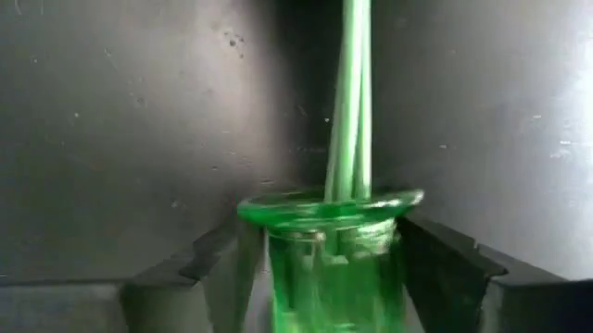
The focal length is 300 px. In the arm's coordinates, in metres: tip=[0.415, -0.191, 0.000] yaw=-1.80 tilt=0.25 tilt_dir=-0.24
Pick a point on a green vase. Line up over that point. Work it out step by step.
Green vase: at (334, 249)
Where the gripper would land: (330, 218)
Gap right in the picture ≈ 0.000 m
Gap up in the picture ≈ -0.003 m
Picture right, in the arm's axes = (cos(yaw), sin(yaw)) = (cos(-1.80), sin(-1.80)) = (-0.227, -0.974)
Picture up, in the arm's axes = (-sin(yaw), cos(yaw)) = (0.974, -0.227)
Move = gap right * picture right + gap up * picture up = 0.000 * (-0.227, -0.974) + (-0.003) * (0.974, -0.227) = (-0.003, 0.001) m
New position = tip + move = (0.415, -0.191) + (-0.003, 0.001) = (0.412, -0.190) m
Distance to move = sqrt((-0.003)^2 + 0.001^2) = 0.003 m
Lined up before the move (within 0.02 m)? 0.003 < 0.02, so yes
